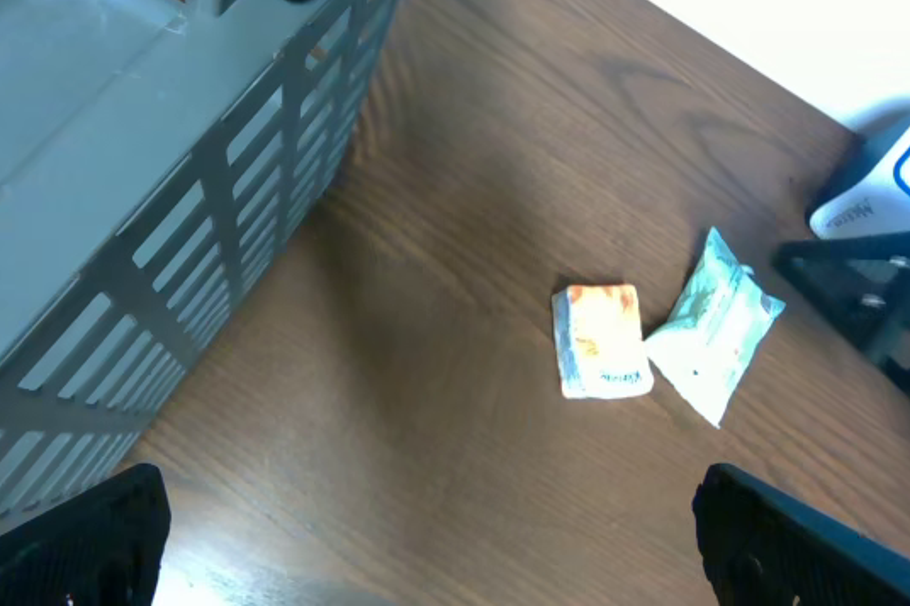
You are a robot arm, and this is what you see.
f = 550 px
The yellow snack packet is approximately 5.6 centimetres in width.
